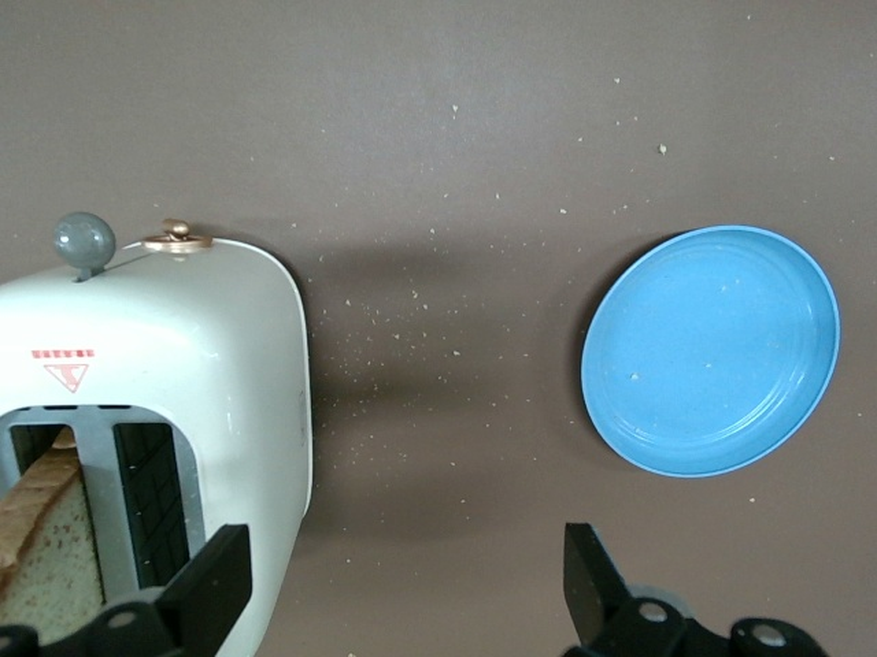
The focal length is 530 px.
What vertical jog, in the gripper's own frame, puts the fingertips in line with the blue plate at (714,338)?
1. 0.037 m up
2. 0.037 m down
1
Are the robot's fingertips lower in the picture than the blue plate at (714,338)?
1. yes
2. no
1
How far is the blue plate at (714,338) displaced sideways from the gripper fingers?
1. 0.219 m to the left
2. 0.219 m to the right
2
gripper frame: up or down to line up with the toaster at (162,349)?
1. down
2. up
2
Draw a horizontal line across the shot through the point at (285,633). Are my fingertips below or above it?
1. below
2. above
2
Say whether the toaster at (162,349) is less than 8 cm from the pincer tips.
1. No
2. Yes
1
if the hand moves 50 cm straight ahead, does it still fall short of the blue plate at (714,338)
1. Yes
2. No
2
